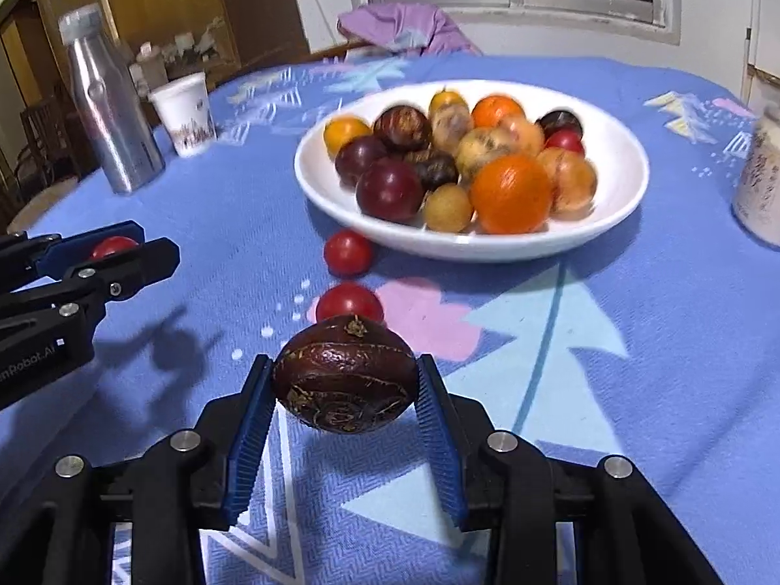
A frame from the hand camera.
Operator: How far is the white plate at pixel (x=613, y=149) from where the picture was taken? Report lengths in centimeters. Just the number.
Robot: 24.7
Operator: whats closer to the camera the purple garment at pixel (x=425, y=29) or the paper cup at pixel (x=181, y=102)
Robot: paper cup
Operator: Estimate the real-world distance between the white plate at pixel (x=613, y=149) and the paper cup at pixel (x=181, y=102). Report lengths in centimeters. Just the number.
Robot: 42.7
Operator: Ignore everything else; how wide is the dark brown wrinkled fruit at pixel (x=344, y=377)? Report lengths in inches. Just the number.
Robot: 1.6
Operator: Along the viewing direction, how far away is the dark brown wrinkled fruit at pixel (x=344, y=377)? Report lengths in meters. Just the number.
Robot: 0.104
